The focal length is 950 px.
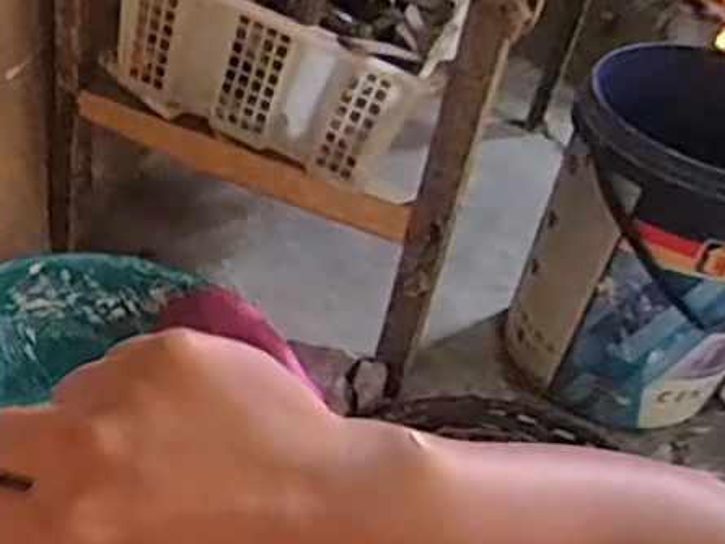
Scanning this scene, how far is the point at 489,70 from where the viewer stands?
1005 millimetres

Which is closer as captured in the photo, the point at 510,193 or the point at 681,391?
the point at 681,391

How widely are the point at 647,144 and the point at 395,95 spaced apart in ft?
0.890

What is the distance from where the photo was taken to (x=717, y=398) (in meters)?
1.352

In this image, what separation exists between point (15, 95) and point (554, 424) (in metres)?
0.759

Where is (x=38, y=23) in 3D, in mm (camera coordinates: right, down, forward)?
(-383, -294, 1112)

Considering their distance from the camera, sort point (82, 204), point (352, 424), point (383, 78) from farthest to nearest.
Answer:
1. point (82, 204)
2. point (383, 78)
3. point (352, 424)

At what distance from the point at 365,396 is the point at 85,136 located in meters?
0.485

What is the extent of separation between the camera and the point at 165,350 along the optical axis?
263 millimetres

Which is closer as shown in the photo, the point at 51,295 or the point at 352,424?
the point at 352,424

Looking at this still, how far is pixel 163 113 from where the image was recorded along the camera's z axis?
1.123 m

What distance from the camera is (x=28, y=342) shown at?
42.86 inches

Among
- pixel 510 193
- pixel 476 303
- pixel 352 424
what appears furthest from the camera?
pixel 510 193

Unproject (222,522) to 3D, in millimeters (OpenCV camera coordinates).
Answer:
(-39, 70, 261)

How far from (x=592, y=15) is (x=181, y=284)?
4.032 feet

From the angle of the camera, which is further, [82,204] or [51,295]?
[82,204]

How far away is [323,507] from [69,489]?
0.073 m

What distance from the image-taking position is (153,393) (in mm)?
257

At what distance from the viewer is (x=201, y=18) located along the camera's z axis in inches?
39.76

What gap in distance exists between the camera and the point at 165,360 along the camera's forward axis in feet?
0.855

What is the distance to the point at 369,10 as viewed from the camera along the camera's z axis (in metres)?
1.278

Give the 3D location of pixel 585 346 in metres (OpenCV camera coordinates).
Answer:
(0.270, 0.096, 1.245)

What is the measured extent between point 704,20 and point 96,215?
135.0cm
